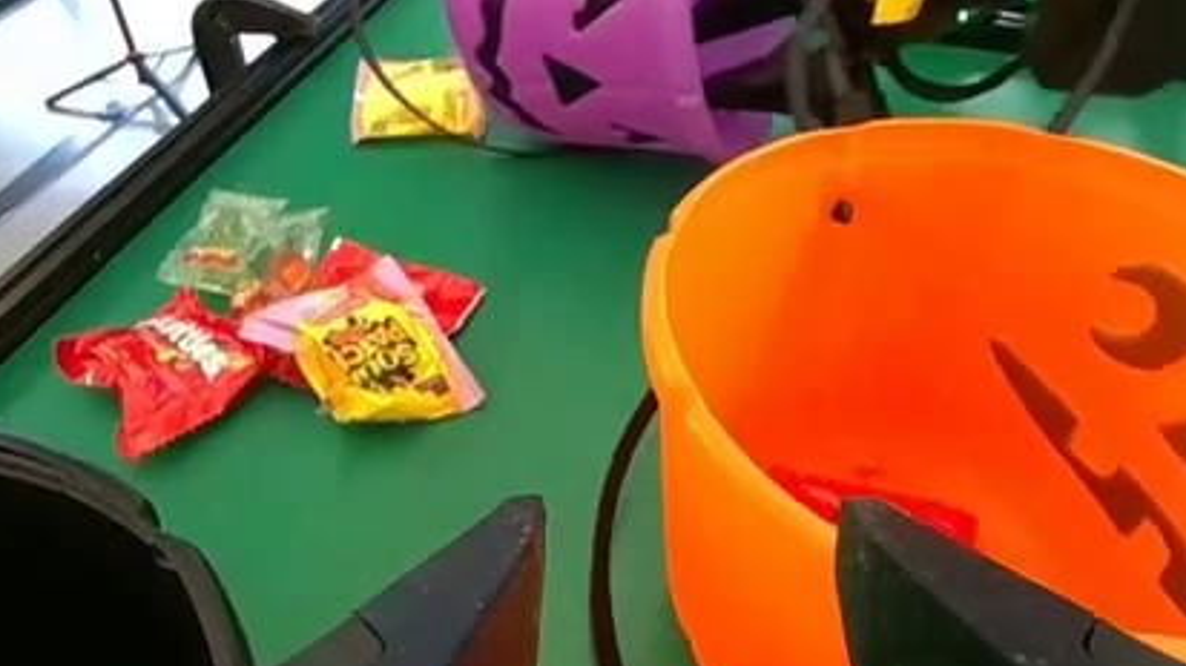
For grasp planning: is the width of the yellow packet at (383, 366) more than 100 mm? Reply YES or NO. -> NO
The yellow packet at (383, 366) is the target. Which way does the orange bucket at (989, 322) have to move in the image to reach it, right or left? -> left
Keeping the yellow packet at (383, 366) where it is, which way must the red packet at (179, 363) be moved to reach it, right or left? -> right
